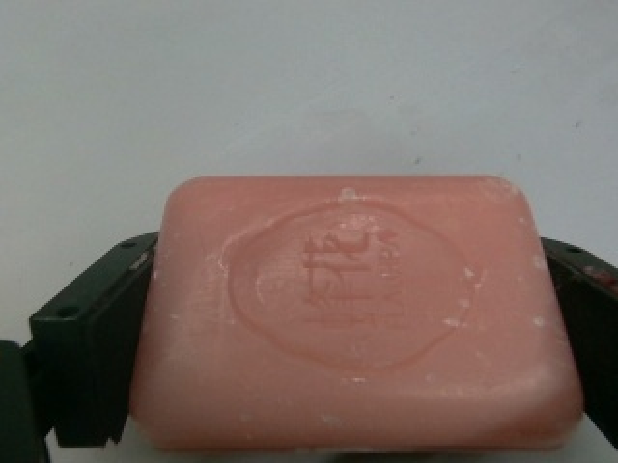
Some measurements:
(1) Which sits further from the lens, pixel (201,47) or pixel (18,288)? Reply in plain English.
Solution: Pixel (201,47) is the more distant one.
(2) Point to the pink rounded-rectangle soap bar, then give the depth in inches.
Solution: (356,315), 2.7 inches
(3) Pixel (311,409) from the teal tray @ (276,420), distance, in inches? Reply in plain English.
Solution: I can't see the teal tray here.
(4) Quick one: pixel (539,81) or pixel (234,267), which is farther out from the camera? Reply in plain English.
Solution: Pixel (539,81) is further away.
